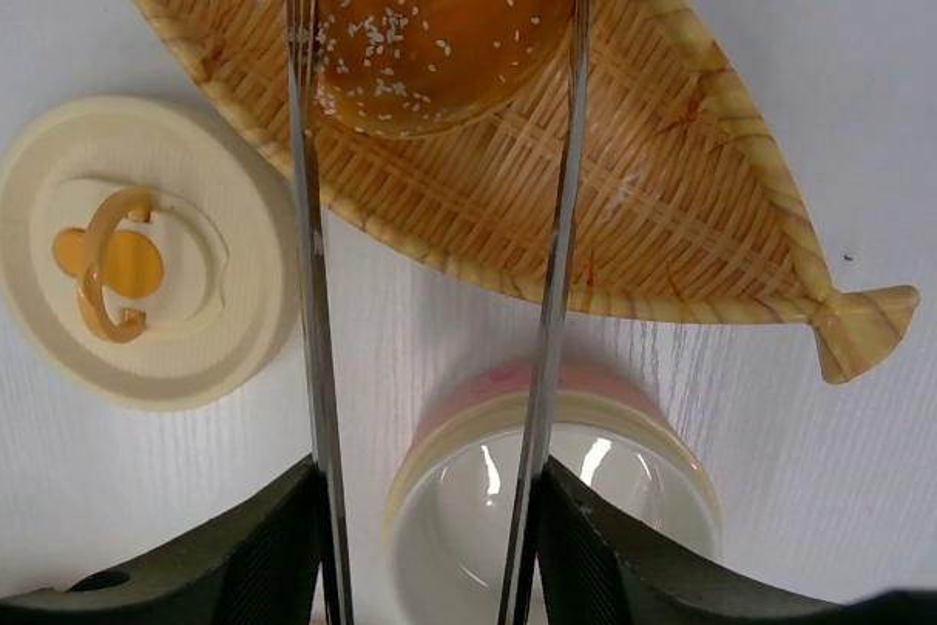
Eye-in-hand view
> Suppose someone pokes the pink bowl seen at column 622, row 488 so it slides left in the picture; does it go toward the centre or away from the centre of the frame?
Toward the centre.
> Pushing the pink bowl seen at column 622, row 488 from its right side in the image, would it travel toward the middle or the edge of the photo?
The middle.
